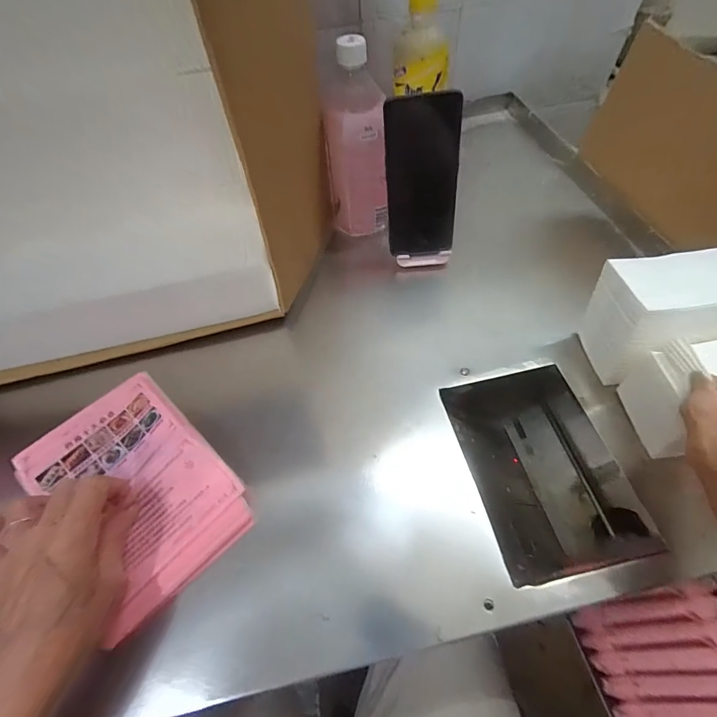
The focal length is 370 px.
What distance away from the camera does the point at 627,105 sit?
1.419 feet

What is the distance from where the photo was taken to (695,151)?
0.380m

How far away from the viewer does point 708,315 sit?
0.950 feet

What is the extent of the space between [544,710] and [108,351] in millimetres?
998

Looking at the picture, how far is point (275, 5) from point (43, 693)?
0.451 meters

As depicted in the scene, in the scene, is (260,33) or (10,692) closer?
(10,692)

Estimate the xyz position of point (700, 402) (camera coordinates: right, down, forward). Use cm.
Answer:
(23.6, 3.0, 25.4)

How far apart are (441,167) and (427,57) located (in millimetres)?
131

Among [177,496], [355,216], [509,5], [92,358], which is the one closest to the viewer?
[177,496]

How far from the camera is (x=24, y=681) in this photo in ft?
0.655

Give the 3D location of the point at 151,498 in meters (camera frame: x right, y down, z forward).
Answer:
(-0.168, 0.114, 0.299)

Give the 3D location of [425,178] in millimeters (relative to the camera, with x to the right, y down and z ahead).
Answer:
(73, -198, 404)

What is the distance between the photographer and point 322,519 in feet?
1.736

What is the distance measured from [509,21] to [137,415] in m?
0.753

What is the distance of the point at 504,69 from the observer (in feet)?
2.002

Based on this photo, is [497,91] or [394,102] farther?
[497,91]

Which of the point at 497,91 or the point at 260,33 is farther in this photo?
the point at 497,91

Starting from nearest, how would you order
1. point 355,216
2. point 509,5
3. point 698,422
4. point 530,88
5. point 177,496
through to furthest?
point 698,422
point 177,496
point 355,216
point 509,5
point 530,88

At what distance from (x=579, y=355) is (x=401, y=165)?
273mm

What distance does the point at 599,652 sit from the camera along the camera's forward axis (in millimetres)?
319

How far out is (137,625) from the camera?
0.259m

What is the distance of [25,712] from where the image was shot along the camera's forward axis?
19.7cm

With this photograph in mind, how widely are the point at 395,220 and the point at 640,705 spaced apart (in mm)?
497
